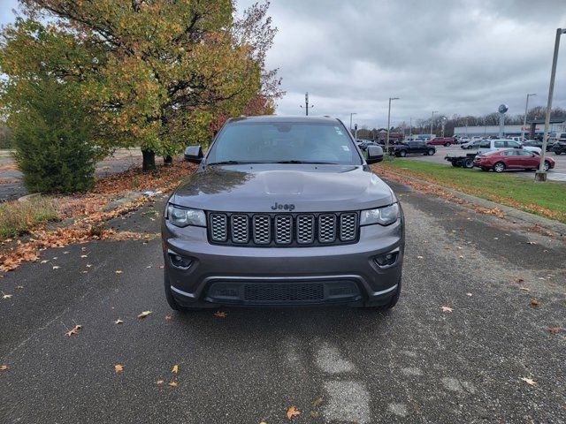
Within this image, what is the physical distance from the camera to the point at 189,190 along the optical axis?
311 centimetres

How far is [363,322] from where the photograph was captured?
10.8 ft

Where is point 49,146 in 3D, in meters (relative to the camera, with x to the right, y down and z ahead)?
(-6.03, -1.70, 9.60)

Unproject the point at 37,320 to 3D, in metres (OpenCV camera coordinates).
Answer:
(-2.23, 0.98, 3.38)

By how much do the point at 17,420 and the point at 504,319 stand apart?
376cm

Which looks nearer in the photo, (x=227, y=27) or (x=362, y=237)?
(x=362, y=237)

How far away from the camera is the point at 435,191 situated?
39.7 feet

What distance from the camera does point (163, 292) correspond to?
155 inches

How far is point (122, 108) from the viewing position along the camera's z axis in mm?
12688

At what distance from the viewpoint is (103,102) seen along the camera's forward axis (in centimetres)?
1234

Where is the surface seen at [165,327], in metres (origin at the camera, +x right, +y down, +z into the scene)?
(-1.02, 1.00, 3.23)

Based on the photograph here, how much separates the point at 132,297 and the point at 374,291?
250 cm

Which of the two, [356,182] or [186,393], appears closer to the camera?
[186,393]

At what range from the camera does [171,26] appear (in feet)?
41.6

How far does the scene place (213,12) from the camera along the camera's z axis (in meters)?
15.6

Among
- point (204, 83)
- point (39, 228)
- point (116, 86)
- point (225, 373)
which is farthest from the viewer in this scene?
point (204, 83)

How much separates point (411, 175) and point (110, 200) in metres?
14.1

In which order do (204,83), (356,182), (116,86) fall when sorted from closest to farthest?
(356,182)
(116,86)
(204,83)

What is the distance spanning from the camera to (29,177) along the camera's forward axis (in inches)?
387

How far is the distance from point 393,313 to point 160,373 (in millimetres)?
2092

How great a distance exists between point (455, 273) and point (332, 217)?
8.67 ft

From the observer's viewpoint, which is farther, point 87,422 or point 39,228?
point 39,228

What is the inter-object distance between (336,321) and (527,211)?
283 inches
